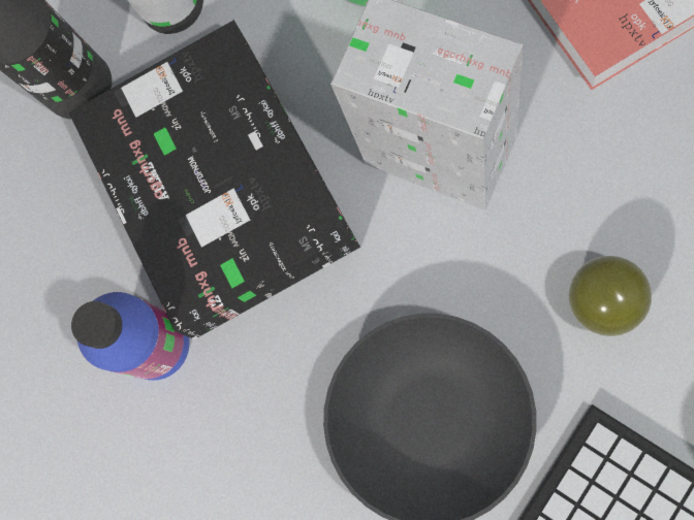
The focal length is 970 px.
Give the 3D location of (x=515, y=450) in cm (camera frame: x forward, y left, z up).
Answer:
(67.2, -11.7, -13.2)

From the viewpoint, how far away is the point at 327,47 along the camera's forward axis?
0.782 metres

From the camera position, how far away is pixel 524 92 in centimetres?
75.0

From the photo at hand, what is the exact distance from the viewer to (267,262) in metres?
0.702

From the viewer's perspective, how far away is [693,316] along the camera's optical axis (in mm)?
698

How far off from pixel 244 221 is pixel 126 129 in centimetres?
11.9

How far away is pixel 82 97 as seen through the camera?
77.1 centimetres

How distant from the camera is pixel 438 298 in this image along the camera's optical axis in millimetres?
728

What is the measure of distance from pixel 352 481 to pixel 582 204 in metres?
0.265

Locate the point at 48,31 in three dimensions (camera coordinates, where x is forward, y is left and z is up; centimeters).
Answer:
(69.1, 21.1, 16.1)

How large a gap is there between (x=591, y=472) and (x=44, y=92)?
1.604ft

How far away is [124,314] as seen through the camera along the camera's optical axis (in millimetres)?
655

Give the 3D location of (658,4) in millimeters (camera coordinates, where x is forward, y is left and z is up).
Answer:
(720, -231, 190)

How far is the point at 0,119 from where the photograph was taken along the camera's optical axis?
0.812m

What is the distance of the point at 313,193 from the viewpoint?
0.708 metres

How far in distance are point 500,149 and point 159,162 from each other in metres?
0.253

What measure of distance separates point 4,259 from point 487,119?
424mm
